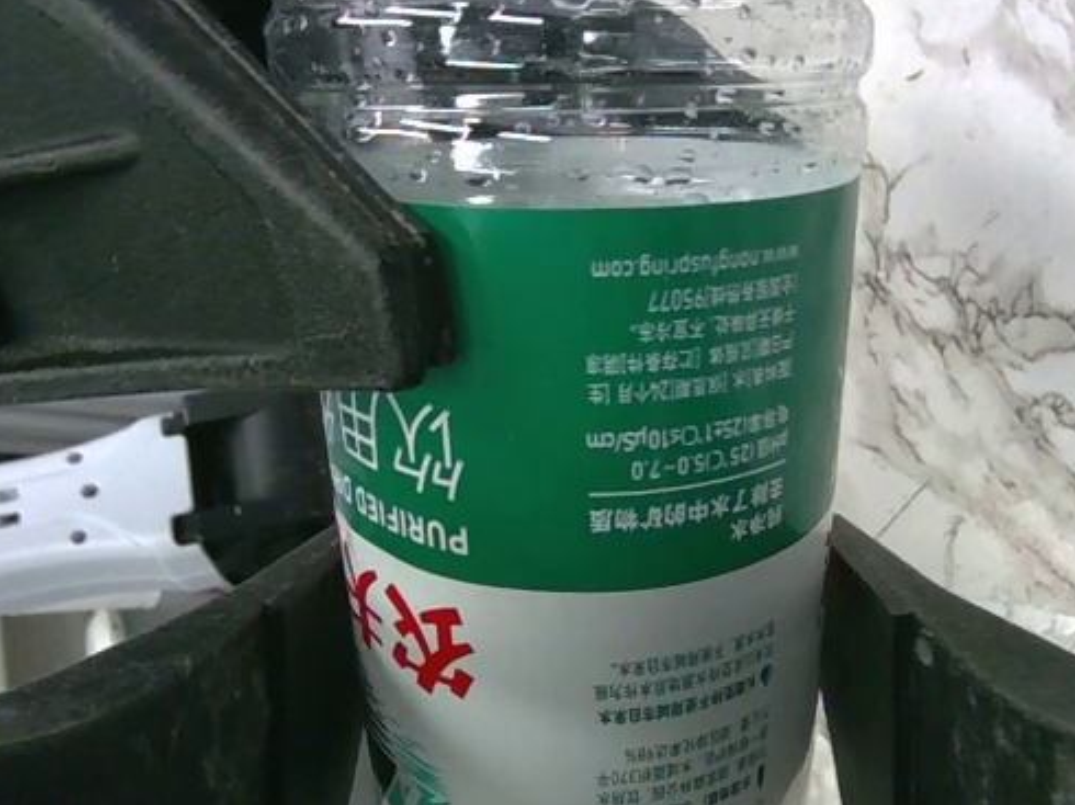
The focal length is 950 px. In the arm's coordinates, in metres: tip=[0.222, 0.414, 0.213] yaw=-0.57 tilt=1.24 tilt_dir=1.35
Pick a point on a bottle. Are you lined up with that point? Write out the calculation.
Bottle: at (571, 44)
Going straight down, the gripper lands at: (1071, 567)
Error right in the image ≈ 0.056 m (measured in the arm's xy plane; from this camera angle, the point appears left of the landing spot)
Error up in the image ≈ 0.033 m
Image right, in the arm's axes = (cos(yaw), sin(yaw)) = (cos(-0.57), sin(-0.57)) = (0.842, -0.540)
Image up, in the arm's axes = (-sin(yaw), cos(yaw)) = (0.540, 0.842)
Move = error right * image right + error up * image up = 0.056 * (0.842, -0.540) + 0.033 * (0.540, 0.842) = (0.065, -0.002) m
Goal = tip + move = (0.222, 0.414) + (0.065, -0.002) = (0.287, 0.412) m
Distance to move = sqrt(0.065^2 + (-0.002)^2) = 0.065 m
Lined up (within 0.02 m)? 0.065 >= 0.02, so no
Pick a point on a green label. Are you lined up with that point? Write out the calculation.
Green label: at (604, 461)
Going straight down, the gripper lands at: (1071, 567)
Error right in the image ≈ 0.049 m (measured in the arm's xy plane; from this camera angle, the point appears left of the landing spot)
Error up in the image ≈ -0.001 m
Image right, in the arm's axes = (cos(yaw), sin(yaw)) = (cos(-0.57), sin(-0.57)) = (0.842, -0.540)
Image up, in the arm's axes = (-sin(yaw), cos(yaw)) = (0.540, 0.842)
Move = error right * image right + error up * image up = 0.049 * (0.842, -0.540) + (-0.001) * (0.540, 0.842) = (0.041, -0.027) m
Goal = tip + move = (0.222, 0.414) + (0.041, -0.027) = (0.263, 0.387) m
Distance to move = sqrt(0.041^2 + (-0.027)^2) = 0.049 m
Lined up (within 0.02 m)? 0.049 >= 0.02, so no
